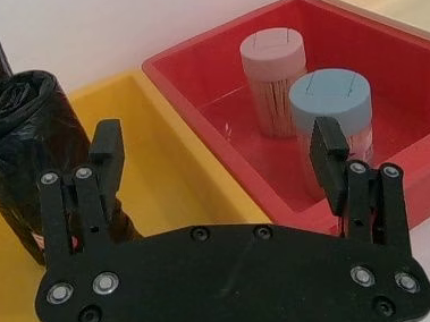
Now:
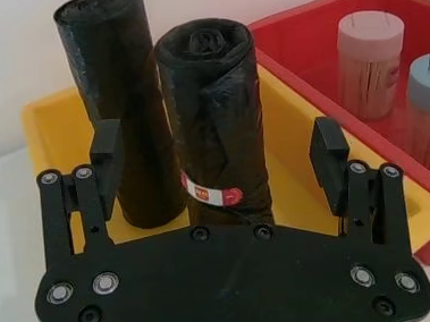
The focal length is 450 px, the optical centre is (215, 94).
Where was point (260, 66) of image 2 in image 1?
[161, 95]
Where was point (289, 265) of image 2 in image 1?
on the gripper
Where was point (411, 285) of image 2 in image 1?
on the gripper
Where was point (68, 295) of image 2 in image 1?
on the gripper
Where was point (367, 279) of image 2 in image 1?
on the gripper
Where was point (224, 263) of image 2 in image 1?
on the gripper
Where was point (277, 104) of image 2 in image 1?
[172, 134]
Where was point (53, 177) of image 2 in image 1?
on the gripper
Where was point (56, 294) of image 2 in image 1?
on the gripper
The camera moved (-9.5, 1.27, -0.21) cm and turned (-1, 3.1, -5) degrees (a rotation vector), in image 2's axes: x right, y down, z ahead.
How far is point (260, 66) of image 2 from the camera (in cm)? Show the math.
Match in image 1: (161, 95)
Lens distortion: small
With the camera's turn undone = (161, 95) rotated by (1, -3.1, 5) degrees = (137, 81)
Disparity in x = 137 - 260 = -123 px
Pixels from centre = 137 - 215 = -78 px
Depth = (focal length * move right - pixels from centre * move ahead) / disparity = (450 * (-9.5) - (-78) * (-0.21)) / (-123) = (-4275 - 16.38) / (-123) = -4291.38 / (-123) = 34.9 cm
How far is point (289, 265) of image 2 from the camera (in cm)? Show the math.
Match in image 1: it moves with the camera, so can't triangulate
Depth ≈ 10.4 cm
